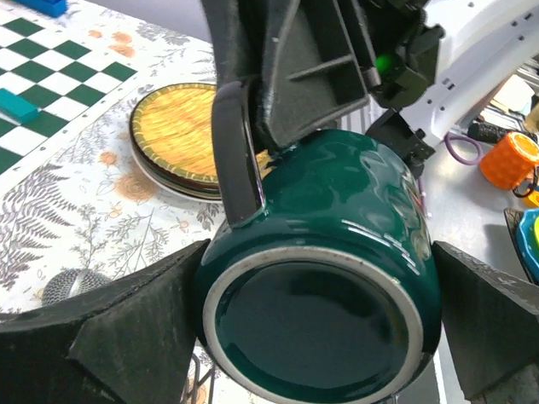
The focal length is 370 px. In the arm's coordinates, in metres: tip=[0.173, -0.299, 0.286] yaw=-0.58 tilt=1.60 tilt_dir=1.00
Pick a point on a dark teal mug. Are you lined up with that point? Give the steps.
Dark teal mug: pixel (316, 293)
Where the gripper would land, going straight down: (319, 249)
Error right in the image ≈ -0.011 m
Error up in the image ≈ -0.037 m
Image right, in the arm's axes = (cos(yaw), sin(yaw)) = (cos(-0.58), sin(-0.58)) = (0.836, -0.548)
Image up, in the arm's axes = (-sin(yaw), cos(yaw)) = (0.548, 0.836)
Move = error right * image right + error up * image up = -0.011 * (0.836, -0.548) + (-0.037) * (0.548, 0.836) = (-0.029, -0.025) m
Target = tip + move = (0.173, -0.299) + (-0.029, -0.025) = (0.144, -0.324) m
Length of the move = sqrt((-0.029)^2 + (-0.025)^2) = 0.038 m
Lined up (within 0.02 m)? 0.038 >= 0.02, so no
